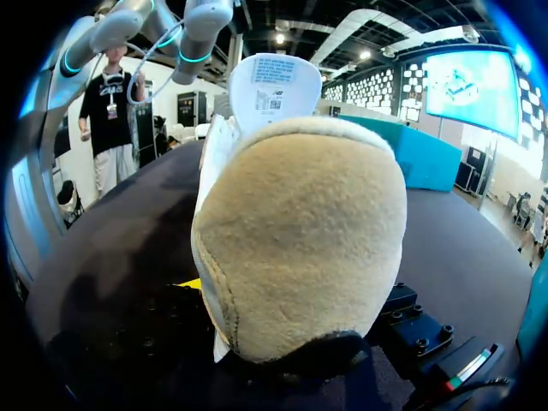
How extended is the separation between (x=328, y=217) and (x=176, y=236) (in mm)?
185

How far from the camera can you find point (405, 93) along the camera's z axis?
3.991 metres

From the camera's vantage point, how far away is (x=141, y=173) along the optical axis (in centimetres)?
35.5

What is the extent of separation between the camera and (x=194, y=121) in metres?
3.802

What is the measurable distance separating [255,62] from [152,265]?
19.7 cm

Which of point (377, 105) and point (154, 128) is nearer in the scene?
point (154, 128)

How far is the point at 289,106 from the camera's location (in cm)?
13.5

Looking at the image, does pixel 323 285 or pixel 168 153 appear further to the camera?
pixel 168 153

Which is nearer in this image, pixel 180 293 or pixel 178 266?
pixel 180 293

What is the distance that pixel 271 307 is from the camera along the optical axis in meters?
0.046

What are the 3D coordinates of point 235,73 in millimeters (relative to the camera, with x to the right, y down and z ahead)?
(-36, -98, 97)

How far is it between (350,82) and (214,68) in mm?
5038

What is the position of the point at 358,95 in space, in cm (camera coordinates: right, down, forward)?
(274.8, -437.2, 543.4)

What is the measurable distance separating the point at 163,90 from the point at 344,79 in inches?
238.87

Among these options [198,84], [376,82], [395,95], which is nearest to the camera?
[198,84]

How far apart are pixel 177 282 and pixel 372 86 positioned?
7.335m

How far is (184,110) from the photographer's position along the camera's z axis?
3660 millimetres

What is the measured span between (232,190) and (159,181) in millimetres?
367

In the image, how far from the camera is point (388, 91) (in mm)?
4471

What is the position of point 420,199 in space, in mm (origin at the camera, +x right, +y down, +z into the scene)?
(292, -25, 310)

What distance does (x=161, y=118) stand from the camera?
2.461 m

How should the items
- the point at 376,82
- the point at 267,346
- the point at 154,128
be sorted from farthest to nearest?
the point at 376,82, the point at 154,128, the point at 267,346

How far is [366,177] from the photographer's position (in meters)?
0.046
